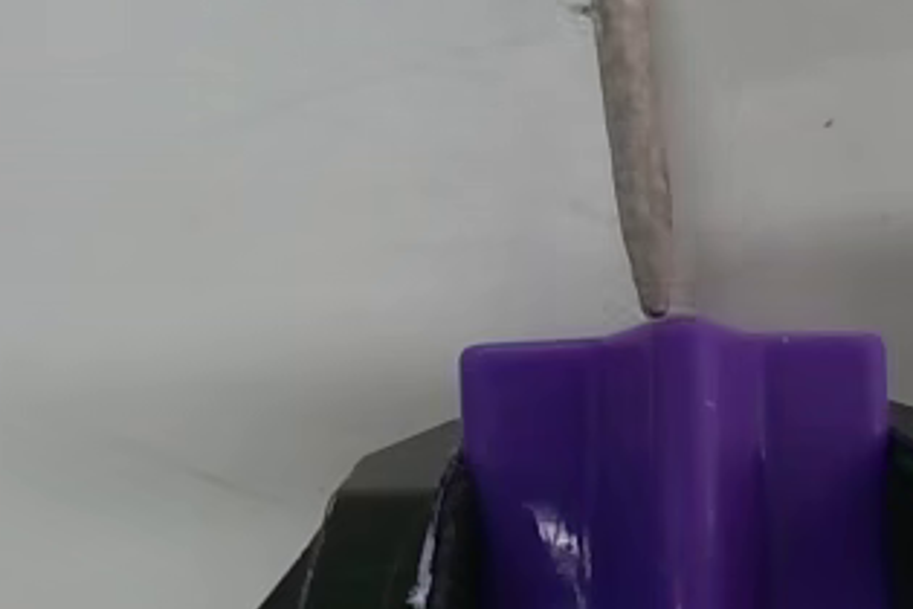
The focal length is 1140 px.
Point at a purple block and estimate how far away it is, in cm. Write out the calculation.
Position in the image: (673, 520)
Edge pixels: (484, 539), (881, 534)
Apparent size = √((881 − 484)² + (539 − 534)²) = 397 px
Physical size ≈ 2.9 cm
Distance from the camera = focal length × physical size ÷ apparent size = 1140 × 2.9 ÷ 397 = 8.3 cm
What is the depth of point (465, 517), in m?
0.080
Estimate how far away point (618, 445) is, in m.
0.081
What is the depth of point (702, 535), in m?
0.076
